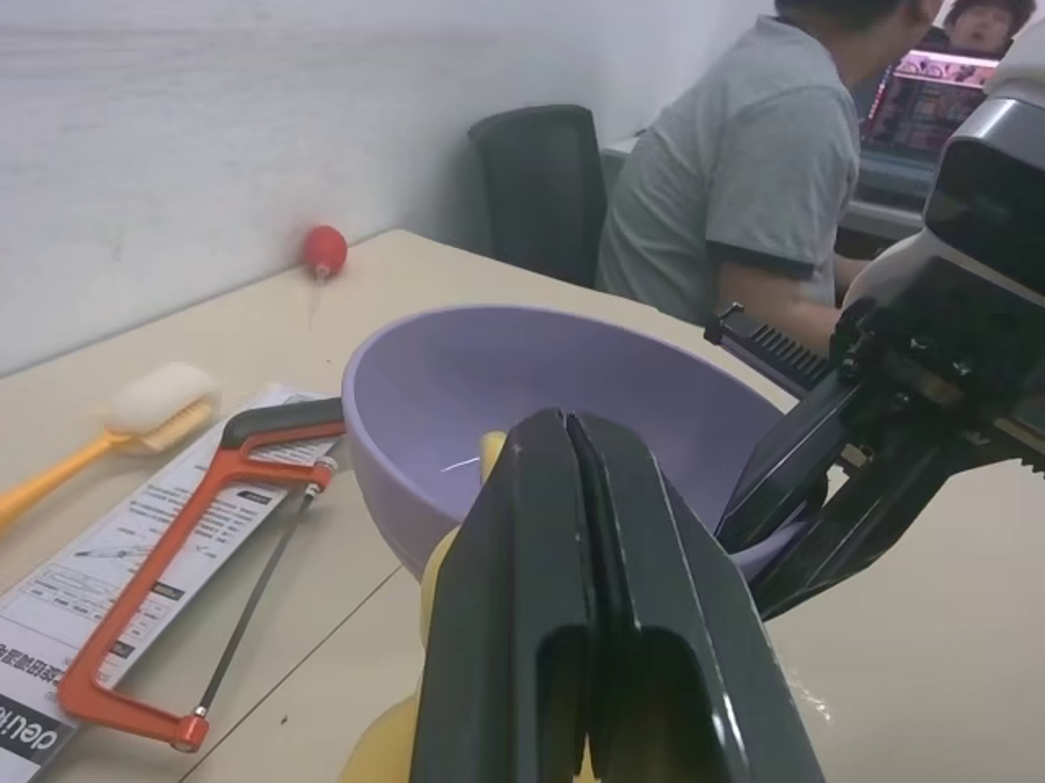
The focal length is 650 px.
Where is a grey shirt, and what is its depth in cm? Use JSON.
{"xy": [743, 163], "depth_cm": 80.1}
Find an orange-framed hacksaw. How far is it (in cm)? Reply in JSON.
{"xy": [160, 557], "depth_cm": 34.8}
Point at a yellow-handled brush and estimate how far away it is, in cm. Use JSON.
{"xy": [115, 428], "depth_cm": 43.6}
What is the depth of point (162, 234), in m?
0.622
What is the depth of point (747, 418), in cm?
21.9
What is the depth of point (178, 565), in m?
0.346
